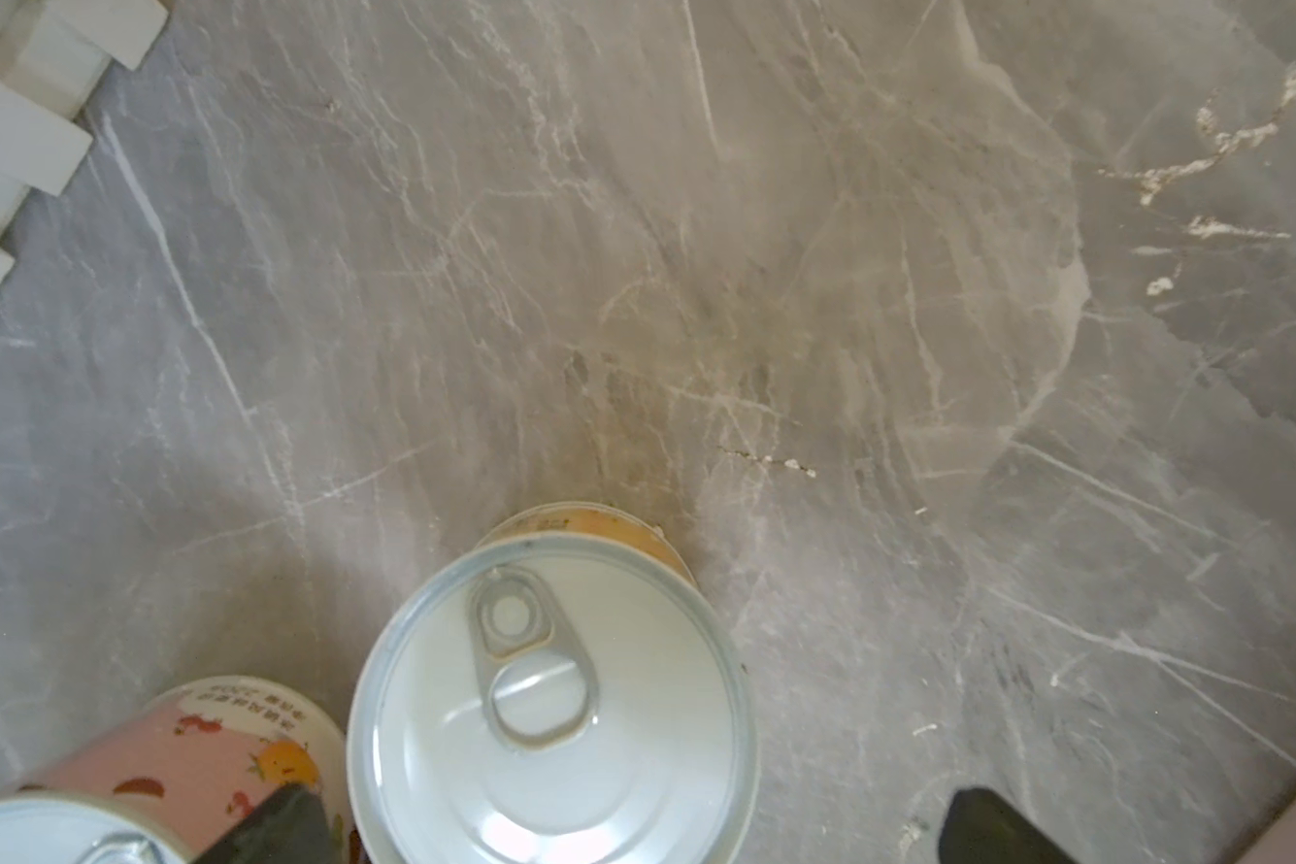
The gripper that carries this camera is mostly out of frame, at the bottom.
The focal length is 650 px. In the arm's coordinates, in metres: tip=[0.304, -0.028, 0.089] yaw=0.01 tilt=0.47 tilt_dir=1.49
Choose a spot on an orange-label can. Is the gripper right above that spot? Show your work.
Orange-label can: at (548, 736)
Going straight down, the gripper lands at: (617, 745)
Offset right in the picture ≈ -0.013 m
Offset up in the picture ≈ 0.002 m
Picture right, in the arm's axes = (cos(yaw), sin(yaw)) = (cos(0.01), sin(0.01)) = (1.000, 0.010)
Picture up, in the arm's axes = (-sin(yaw), cos(yaw)) = (-0.010, 1.000)
Move = offset right × picture right + offset up × picture up = -0.013 × (1.000, 0.010) + 0.002 × (-0.010, 1.000) = (-0.013, 0.002) m
Target = tip + move = (0.304, -0.028) + (-0.013, 0.002) = (0.291, -0.026) m
Distance to move = √((-0.013)² + 0.002²) = 0.013 m
Lined up (within 0.02 m)? 0.013 < 0.02, so yes
